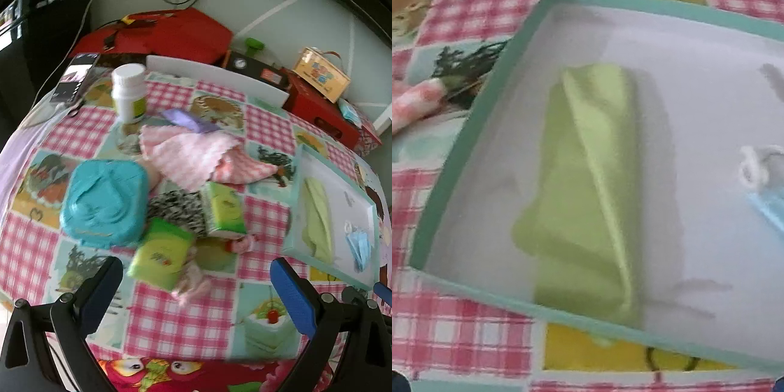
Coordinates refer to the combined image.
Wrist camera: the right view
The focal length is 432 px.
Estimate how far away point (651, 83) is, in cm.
26.7
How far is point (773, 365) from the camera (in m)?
0.174
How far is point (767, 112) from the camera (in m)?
0.254
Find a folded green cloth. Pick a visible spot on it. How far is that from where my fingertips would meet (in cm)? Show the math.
Where the fingertips would meet: at (590, 366), depth ≈ 12.9 cm
Folded green cloth: at (594, 188), depth ≈ 23.3 cm
Forward = object depth - fingertip depth = 23.3 - 12.9 = 10.4 cm
Right of the fingertips ≈ 0.3 cm
Down from the fingertips ≈ -6.8 cm
Total distance = sqrt(forward^2 + right^2 + down^2) = sqrt(10.4^2 + 0.3^2 + (-6.8)^2) = 12.4 cm
